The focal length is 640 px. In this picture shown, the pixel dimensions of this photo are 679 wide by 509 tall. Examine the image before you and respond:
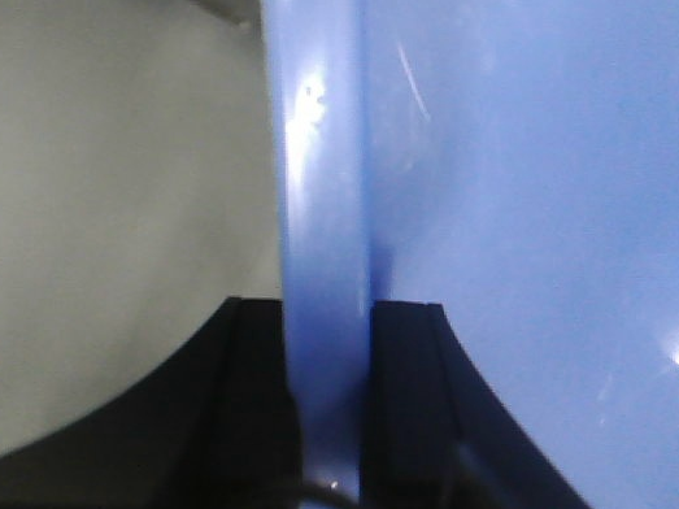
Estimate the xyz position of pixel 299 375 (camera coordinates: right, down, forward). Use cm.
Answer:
(-0.6, 1.7, 9.2)

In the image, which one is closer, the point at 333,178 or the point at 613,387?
the point at 333,178

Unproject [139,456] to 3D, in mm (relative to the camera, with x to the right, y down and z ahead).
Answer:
(-20, 20, 65)

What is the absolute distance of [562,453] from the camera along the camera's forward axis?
0.193 meters

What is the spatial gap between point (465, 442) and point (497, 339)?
0.110 m

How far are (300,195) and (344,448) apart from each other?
38mm

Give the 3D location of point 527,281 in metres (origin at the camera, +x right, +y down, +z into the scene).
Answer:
(0.051, 0.007, 0.177)

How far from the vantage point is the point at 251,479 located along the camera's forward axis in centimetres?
7.2

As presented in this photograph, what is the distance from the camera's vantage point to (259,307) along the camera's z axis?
105mm

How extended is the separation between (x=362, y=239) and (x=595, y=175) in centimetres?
10.0

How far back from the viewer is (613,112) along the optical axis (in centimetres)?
16.3

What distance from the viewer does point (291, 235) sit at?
9.1cm

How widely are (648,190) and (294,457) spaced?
0.132 metres

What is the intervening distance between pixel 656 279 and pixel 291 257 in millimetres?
129

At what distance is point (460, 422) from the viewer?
78mm

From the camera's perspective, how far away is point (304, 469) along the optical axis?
94 mm

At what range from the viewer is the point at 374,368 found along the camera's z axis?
0.299 feet

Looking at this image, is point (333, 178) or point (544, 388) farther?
point (544, 388)

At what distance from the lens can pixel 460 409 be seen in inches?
3.20

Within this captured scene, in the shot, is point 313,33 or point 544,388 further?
point 544,388
